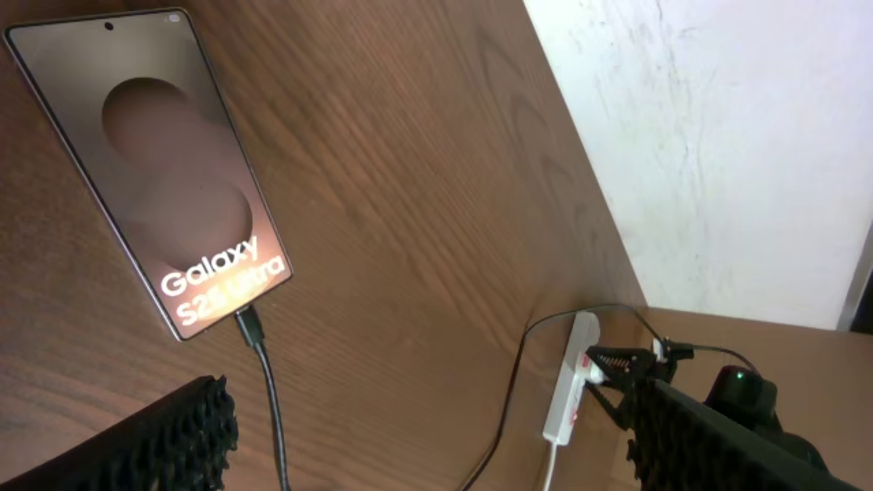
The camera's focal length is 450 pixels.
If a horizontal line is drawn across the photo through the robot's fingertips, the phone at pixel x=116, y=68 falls above it.
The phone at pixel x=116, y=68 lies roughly 0.222 metres from the fingertips.
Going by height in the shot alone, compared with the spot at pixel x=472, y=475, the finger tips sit higher.
